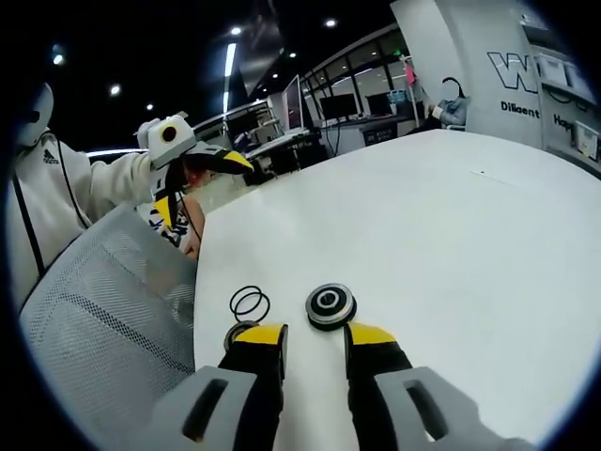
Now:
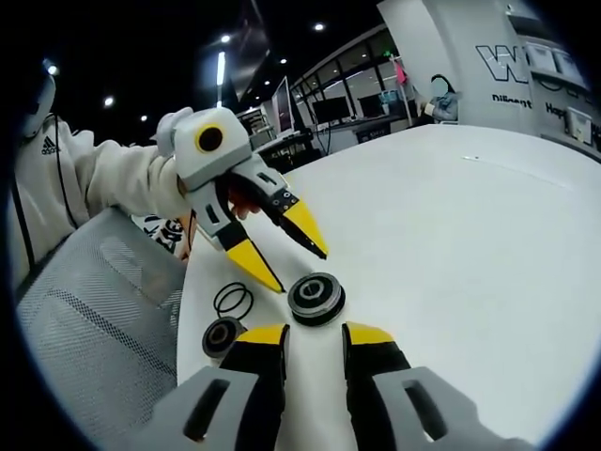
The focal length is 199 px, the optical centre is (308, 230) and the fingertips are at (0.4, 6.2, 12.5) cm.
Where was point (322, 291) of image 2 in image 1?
[337, 301]
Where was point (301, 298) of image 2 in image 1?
[319, 307]
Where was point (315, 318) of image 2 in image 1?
[331, 324]
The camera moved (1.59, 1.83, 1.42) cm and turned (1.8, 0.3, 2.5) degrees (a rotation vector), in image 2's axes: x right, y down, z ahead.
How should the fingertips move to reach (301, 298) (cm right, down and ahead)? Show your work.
Match in image 1: (319, 307)
Lens distortion: small
Without the rotation = (319, 307) rotated by (-1.8, -0.3, -2.5) degrees = (322, 314)
Shift in x = 322 - 301 = 21 px
Pixels from centre = 322 - 308 = 14 px
Depth = (focal length * move right - pixels from centre * move ahead) / shift = (199 * 1.59 - 14 * 1.42) / 21 = (316.41 - 19.88) / 21 = 296.53 / 21 = 14.1 cm
Right of the camera ~ -0.5 cm
Down from the camera ~ 5.0 cm
Offset = (right, down, depth) - fingertips = (-0.5, 5.0, 14.1) - (0.4, 6.2, 12.5) = (-0.9, -1.2, 1.6) cm
Between the fingers? no
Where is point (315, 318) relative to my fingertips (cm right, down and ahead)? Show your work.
Match in image 1: (331, 324)
Lens distortion: small
Without the rotation = (331, 324) rotated by (-1.8, -0.3, -2.5) degrees = (335, 331)
Shift in x = 335 - 315 = 20 px
Pixels from centre = 335 - 308 = 27 px
Depth = (focal length * move right - pixels from centre * move ahead) / shift = (199 * 1.59 - 27 * 1.42) / 20 = (316.41 - 38.34) / 20 = 278.07 / 20 = 13.9 cm
Right of the camera ~ 0.6 cm
Down from the camera ~ 6.5 cm
Offset = (right, down, depth) - fingertips = (0.6, 6.5, 13.9) - (0.4, 6.2, 12.5) = (0.2, 0.3, 1.4) cm
Between the fingers? maybe
